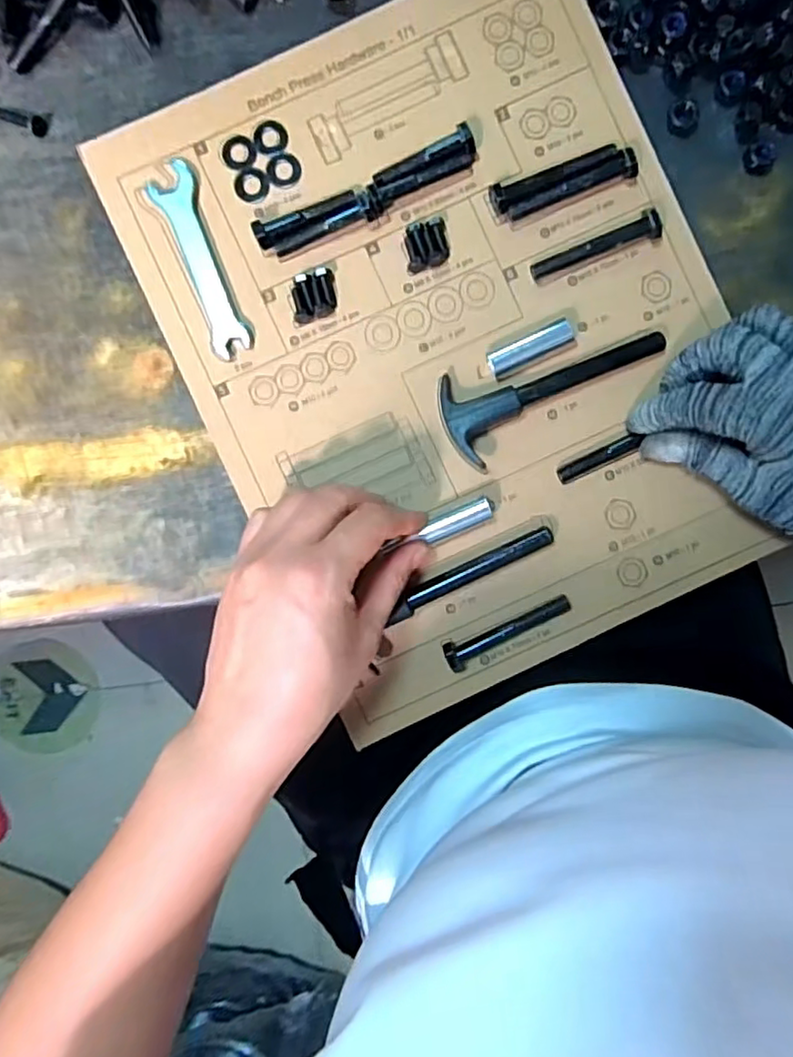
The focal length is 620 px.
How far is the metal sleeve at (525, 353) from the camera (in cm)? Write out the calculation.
Edges: (488, 370), (574, 327)
Actual span ≈ 5.5 cm
Span in the image = √((574 - 488)² + (370 - 327)²) = 96 px
Depth = focal length × actual span / span in the image = 620 × 5.5 / 96 = 35.5 cm
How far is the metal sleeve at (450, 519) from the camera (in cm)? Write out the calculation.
Edges: (417, 539), (492, 501)
Actual span ≈ 4.8 cm
Span in the image = √((492 - 417)² + (539 - 501)²) = 84 px
Depth = focal length × actual span / span in the image = 620 × 4.8 / 84 = 35.4 cm
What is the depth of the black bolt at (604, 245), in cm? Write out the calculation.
Edges: (530, 269), (661, 221)
Actual span ≈ 7.9 cm
Span in the image = √((661 - 530)² + (269 - 221)²) = 140 px
Depth = focal length × actual span / span in the image = 620 × 7.9 / 140 = 35.0 cm
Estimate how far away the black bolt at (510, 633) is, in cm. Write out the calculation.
Edges: (446, 661), (570, 608)
Actual span ≈ 7.6 cm
Span in the image = √((570 - 446)² + (661 - 608)²) = 135 px
Depth = focal length × actual span / span in the image = 620 × 7.6 / 135 = 34.9 cm
